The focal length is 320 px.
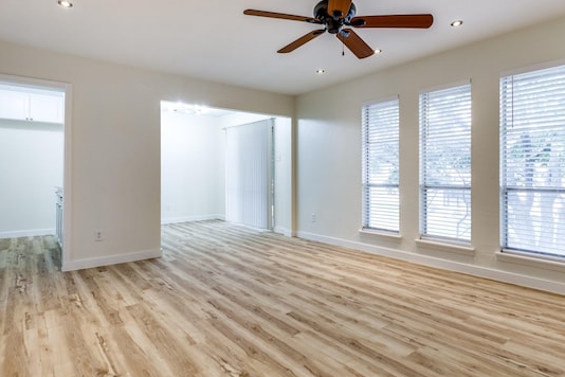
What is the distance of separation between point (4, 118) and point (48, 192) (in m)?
1.51

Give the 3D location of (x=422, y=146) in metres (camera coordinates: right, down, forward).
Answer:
(1.83, -0.55, 4.18)

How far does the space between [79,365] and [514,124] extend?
4.31 meters

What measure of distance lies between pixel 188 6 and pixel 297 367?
9.68 ft

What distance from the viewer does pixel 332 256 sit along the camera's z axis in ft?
15.3

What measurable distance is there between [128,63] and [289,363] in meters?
4.09

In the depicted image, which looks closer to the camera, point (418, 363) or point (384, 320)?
point (418, 363)

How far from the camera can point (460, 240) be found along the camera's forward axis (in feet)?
12.7

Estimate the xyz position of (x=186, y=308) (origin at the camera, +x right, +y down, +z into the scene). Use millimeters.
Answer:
(-838, 1046, 2894)

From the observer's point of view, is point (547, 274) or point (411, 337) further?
point (547, 274)

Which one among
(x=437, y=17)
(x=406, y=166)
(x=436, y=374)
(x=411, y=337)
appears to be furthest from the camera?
(x=406, y=166)

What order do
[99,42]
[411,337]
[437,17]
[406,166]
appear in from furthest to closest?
[406,166]
[99,42]
[437,17]
[411,337]

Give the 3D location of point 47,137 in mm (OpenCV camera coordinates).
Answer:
(-4617, -1017, 6362)

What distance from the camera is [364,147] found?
4932mm

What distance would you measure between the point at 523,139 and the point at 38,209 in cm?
786

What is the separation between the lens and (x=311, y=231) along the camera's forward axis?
232 inches

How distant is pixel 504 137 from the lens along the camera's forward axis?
11.3ft

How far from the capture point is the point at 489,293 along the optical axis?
10.4 feet

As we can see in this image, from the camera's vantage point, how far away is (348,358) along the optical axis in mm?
2101

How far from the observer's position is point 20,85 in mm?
3761

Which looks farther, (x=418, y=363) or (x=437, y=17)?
(x=437, y=17)

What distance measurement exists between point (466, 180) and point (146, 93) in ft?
14.2

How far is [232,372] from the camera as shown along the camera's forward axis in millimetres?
1970
